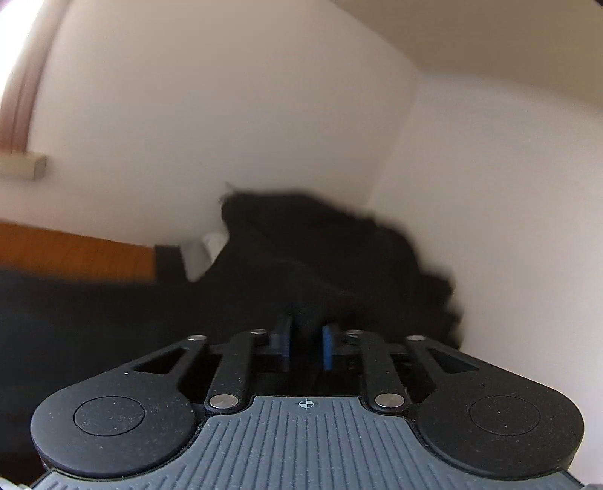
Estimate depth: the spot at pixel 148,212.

Looks like 35.9 centimetres.

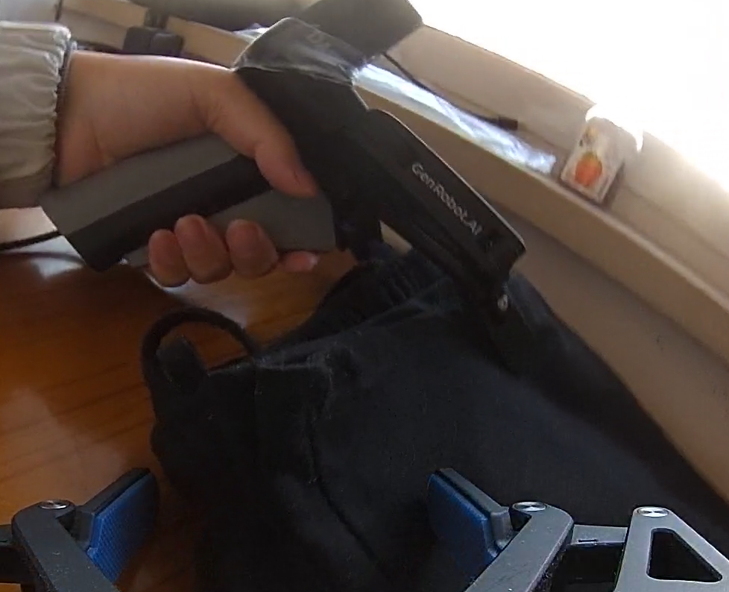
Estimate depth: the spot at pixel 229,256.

Looks like 23.1 centimetres.

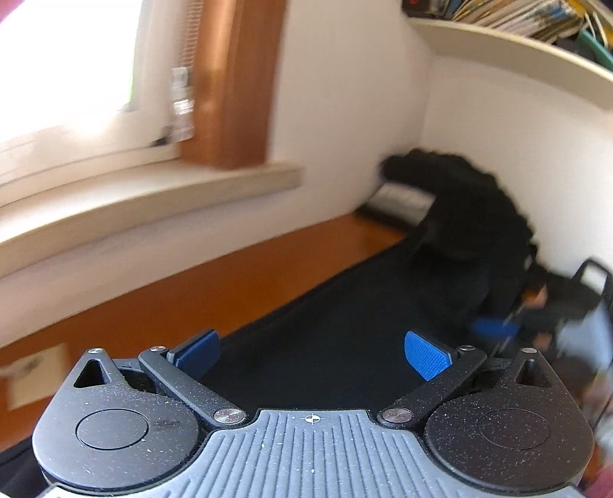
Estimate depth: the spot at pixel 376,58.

Looks like 46.4 centimetres.

